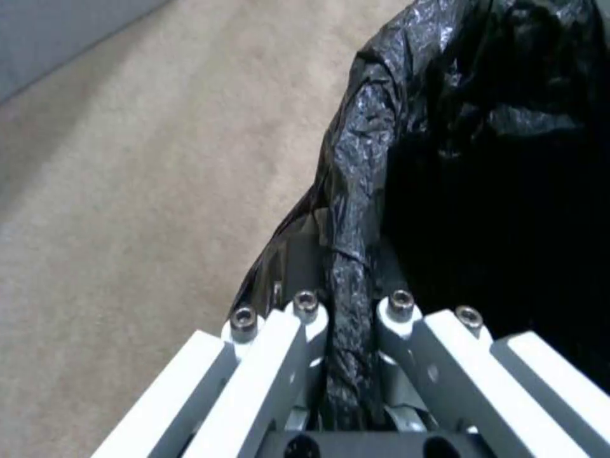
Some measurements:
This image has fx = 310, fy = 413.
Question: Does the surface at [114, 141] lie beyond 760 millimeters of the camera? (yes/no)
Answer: no

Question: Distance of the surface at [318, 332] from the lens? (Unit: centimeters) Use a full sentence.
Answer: In this image, the depth of the surface at [318, 332] is roughly 9.0 centimeters.

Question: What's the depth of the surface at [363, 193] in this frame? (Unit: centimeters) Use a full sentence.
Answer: From the lens, the surface at [363, 193] is about 11.0 centimeters away.

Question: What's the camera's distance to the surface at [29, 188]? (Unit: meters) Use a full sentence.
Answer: Along the camera's viewing axis, the surface at [29, 188] is 0.414 meters out.

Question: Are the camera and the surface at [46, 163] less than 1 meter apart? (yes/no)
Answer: yes

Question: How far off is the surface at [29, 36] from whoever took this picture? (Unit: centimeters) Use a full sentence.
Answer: The surface at [29, 36] lies at roughly 44.7 centimeters from the camera.

